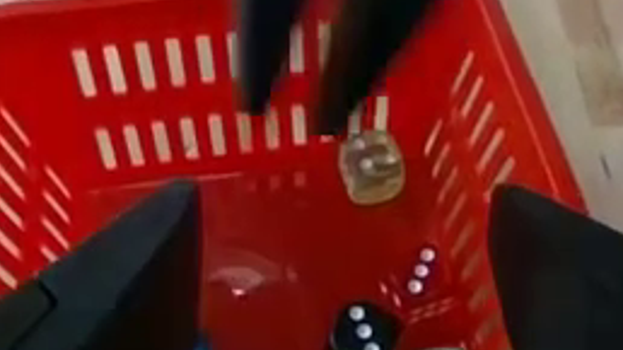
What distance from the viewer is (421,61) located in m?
0.19

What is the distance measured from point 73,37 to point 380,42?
0.331 feet

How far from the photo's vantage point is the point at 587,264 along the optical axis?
82mm

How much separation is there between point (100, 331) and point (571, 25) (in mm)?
208

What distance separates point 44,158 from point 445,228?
3.80 inches

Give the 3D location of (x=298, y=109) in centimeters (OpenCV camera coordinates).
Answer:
(-0.4, -1.7, 19.8)

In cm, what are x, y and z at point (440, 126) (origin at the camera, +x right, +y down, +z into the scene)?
(3.1, -1.2, 19.3)

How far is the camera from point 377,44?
0.09 m

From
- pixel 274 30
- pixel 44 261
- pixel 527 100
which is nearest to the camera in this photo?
pixel 274 30

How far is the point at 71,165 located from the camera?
0.19 m

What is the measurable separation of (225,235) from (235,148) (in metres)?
0.02

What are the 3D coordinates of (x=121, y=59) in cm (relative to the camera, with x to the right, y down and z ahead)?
(-4.4, -2.7, 17.7)

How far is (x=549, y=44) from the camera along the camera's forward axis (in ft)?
0.78

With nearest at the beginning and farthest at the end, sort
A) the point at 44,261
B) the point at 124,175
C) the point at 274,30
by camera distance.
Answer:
the point at 274,30 → the point at 44,261 → the point at 124,175

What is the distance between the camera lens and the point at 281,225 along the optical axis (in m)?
0.20

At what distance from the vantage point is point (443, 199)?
194 mm

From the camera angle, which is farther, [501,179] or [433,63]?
[433,63]

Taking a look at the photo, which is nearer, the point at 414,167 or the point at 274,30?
the point at 274,30

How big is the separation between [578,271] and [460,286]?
104 millimetres

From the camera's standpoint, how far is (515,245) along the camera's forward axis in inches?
3.90

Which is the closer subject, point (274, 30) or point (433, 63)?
point (274, 30)

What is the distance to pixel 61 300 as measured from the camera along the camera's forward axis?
73 mm
